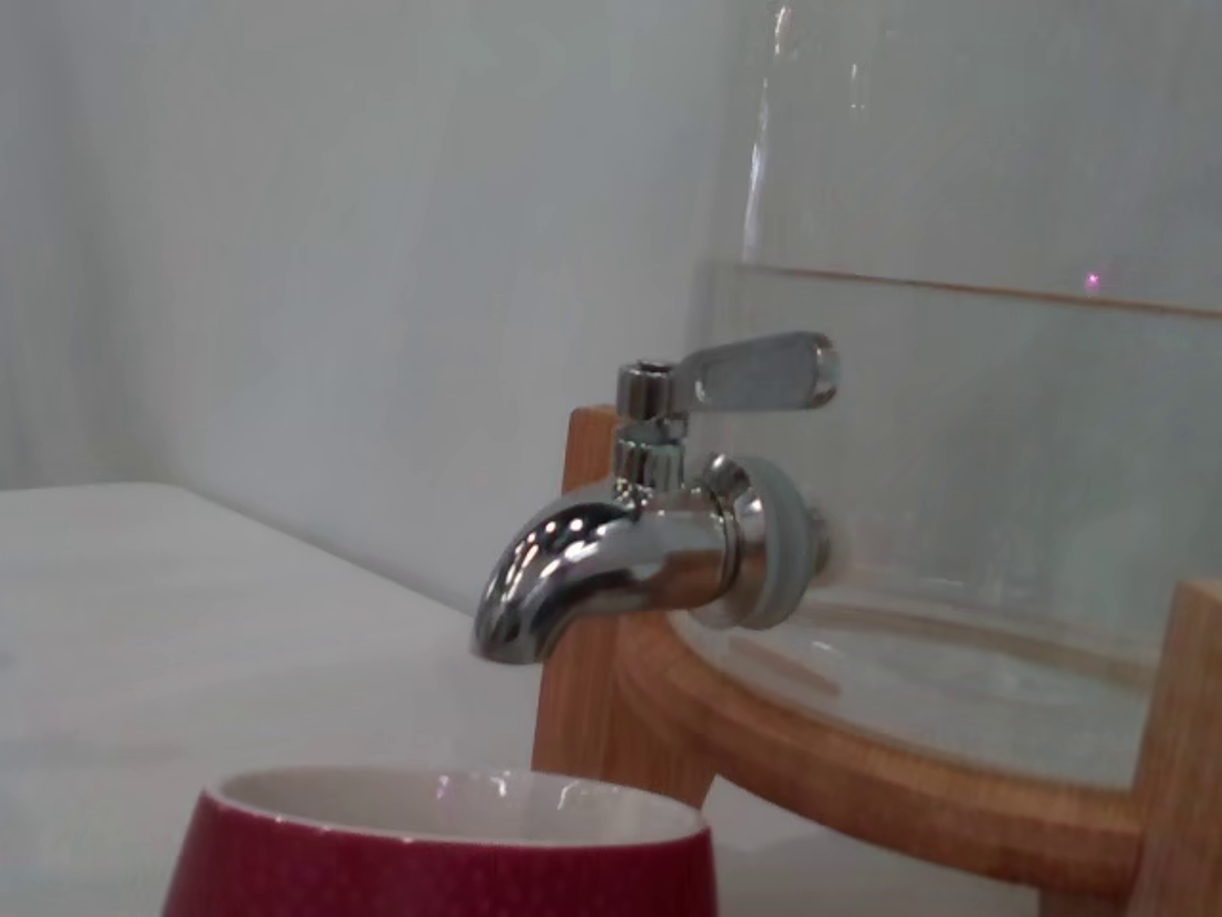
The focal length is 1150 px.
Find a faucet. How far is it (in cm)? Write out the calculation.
Pixel: (728, 543)
Opposite edges: (634, 364), (671, 608)
Size in the image = √((671 − 634)² + (608 − 364)²) = 247 px
Real size ≈ 4.4 cm
Distance from the camera = focal length × real size / size in the image = 1150 × 4.4 / 247 = 20.5 cm
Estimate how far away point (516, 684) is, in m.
0.48
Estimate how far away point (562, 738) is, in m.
0.31
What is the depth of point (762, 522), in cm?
20.9
